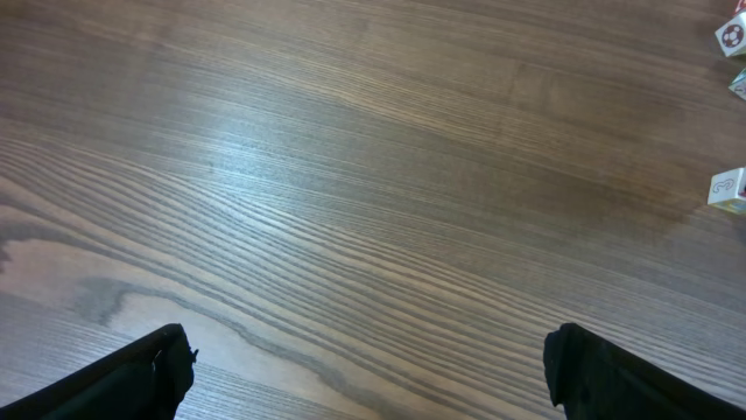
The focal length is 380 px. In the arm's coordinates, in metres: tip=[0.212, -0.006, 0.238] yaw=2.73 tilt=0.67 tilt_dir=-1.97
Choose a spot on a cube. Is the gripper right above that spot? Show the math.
Cube: pixel (726, 198)
Where the gripper would land: (374, 308)
Gap right in the image: about 0.321 m
Gap up in the image: about 0.101 m
Image right, in the arm's axes = (cos(yaw), sin(yaw)) = (cos(2.73), sin(2.73)) = (-0.916, 0.400)
Image up, in the arm's axes = (-sin(yaw), cos(yaw)) = (-0.400, -0.916)
Move = gap right * image right + gap up * image up = 0.321 * (-0.916, 0.400) + 0.101 * (-0.400, -0.916) = (-0.334, 0.036) m
New position = tip + move = (0.212, -0.006) + (-0.334, 0.036) = (-0.122, 0.030) m
Distance to move = sqrt((-0.334)^2 + 0.036^2) = 0.336 m
Lined up (within 0.02 m)? 0.336 >= 0.02, so no
